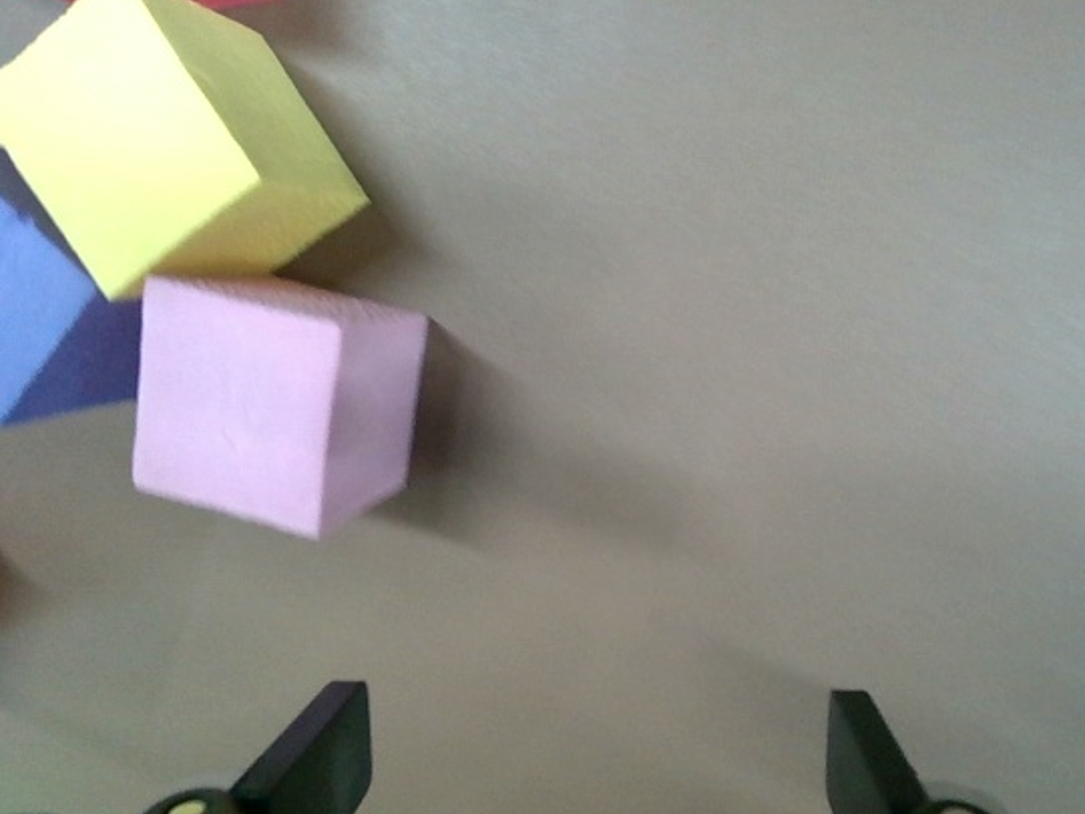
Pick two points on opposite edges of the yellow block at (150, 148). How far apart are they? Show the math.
Actual size: about 8.2 cm
Edges: (52, 218), (275, 61)
Apparent size = sqrt((275 - 52)^2 + (218 - 61)^2) = 273 px
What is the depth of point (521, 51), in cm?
24.5
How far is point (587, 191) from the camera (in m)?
0.252
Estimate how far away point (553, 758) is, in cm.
29.8
